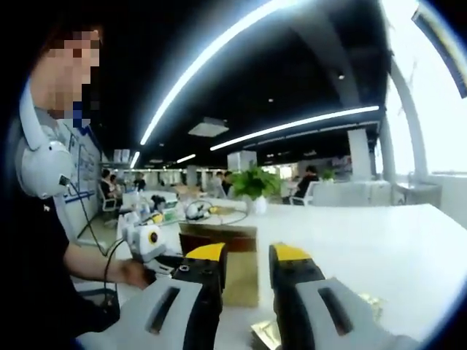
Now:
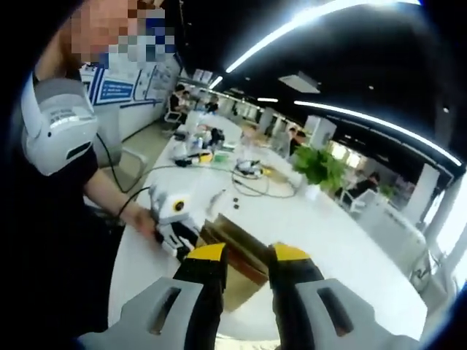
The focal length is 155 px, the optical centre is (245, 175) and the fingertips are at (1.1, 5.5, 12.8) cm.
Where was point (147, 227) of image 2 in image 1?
[135, 272]
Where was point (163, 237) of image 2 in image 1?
[154, 270]
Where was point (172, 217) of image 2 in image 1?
[153, 251]
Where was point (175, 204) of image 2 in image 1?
[149, 236]
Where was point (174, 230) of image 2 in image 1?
[160, 262]
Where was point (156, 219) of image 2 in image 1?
[140, 259]
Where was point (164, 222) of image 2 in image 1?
[148, 259]
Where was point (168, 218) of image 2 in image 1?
[150, 253]
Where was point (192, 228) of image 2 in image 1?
[174, 254]
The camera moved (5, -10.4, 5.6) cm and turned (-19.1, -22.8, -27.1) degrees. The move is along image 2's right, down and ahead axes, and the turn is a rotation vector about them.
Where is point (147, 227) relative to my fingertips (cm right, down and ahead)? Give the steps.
Match in image 1: (135, 272)
Lens distortion: noticeable, but triangulation still works here
Corrected for the turn = (135, 272) rotated by (19.1, 22.8, 27.1) degrees = (202, 170)
Shift in y = 170 − 227 = -57 px
Pixels from centre = 170 − 175 = -5 px
Depth = (focal length × move down − pixels from centre × move ahead) ÷ shift = (155 × (-10.4) − (-5) × 5.6) ÷ (-57) = (-1612 − (-28)) ÷ (-57) = -1584 ÷ (-57) = 27.8 cm
Right of the camera ≈ -21.9 cm
Down from the camera ≈ 11.4 cm
From the fingertips = (right, down, depth) − fingertips = (-21.9, 11.4, 27.8) − (1.1, 5.5, 12.8) = (-23.0, 5.9, 15.0) cm
Is that point where the fingertips would close? no
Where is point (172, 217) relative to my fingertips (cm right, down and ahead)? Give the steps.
Match in image 1: (153, 251)
Lens distortion: noticeable, but triangulation still works here
Corrected for the turn = (153, 251) rotated by (19.1, 22.8, 27.1) degrees = (217, 162)
Shift in y = 162 − 217 = -55 px
Pixels from centre = 162 − 175 = -13 px
Depth = (focal length × move down − pixels from centre × move ahead) ÷ shift = (155 × (-10.4) − (-13) × 5.6) ÷ (-55) = (-1612 − (-72.8)) ÷ (-55) = -1539.2 ÷ (-55) = 28.0 cm
Right of the camera ≈ -14.8 cm
Down from the camera ≈ 8.6 cm
From the fingertips = (right, down, depth) − fingertips = (-14.8, 8.6, 28.0) − (1.1, 5.5, 12.8) = (-15.9, 3.1, 15.2) cm
Is that point where the fingertips would close? no
